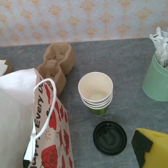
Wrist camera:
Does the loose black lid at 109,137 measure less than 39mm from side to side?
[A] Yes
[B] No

B

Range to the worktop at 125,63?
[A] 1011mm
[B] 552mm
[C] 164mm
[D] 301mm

B

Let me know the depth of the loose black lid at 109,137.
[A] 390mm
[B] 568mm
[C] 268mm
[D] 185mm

A

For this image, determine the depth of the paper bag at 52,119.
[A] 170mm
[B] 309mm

B

